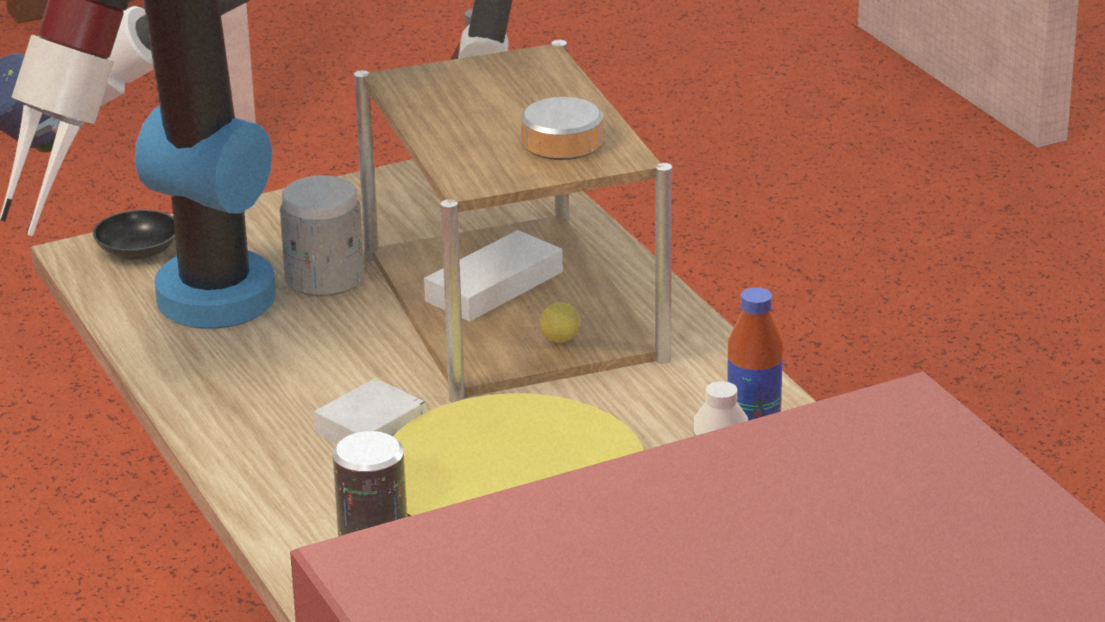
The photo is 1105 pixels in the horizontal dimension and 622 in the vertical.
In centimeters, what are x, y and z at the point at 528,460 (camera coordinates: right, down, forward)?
(-2.4, 14.9, 275.5)

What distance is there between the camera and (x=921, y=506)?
1807 millimetres

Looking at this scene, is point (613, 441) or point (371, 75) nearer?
point (613, 441)

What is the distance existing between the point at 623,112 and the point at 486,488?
2267mm

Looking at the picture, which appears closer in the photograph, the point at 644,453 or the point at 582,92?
the point at 644,453

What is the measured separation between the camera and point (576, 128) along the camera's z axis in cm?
281.9

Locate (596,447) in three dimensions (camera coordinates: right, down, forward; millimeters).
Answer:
(44, 136, 2767)

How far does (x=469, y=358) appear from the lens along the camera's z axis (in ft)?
9.569

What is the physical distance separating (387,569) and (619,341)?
1.206m

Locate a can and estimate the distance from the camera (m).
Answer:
(369, 481), 2.540 m

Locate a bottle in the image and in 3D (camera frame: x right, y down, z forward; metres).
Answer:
(756, 356), at (0.199, 0.044, 2.703)

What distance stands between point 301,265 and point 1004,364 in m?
1.451

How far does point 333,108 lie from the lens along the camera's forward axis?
4.946m

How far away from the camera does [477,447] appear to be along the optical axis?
9.113 feet

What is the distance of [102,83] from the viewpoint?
2710 millimetres

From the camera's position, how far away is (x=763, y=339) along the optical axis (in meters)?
2.701

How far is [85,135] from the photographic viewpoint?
4868 millimetres

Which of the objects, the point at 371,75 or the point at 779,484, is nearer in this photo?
the point at 779,484

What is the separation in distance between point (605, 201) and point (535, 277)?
1581mm
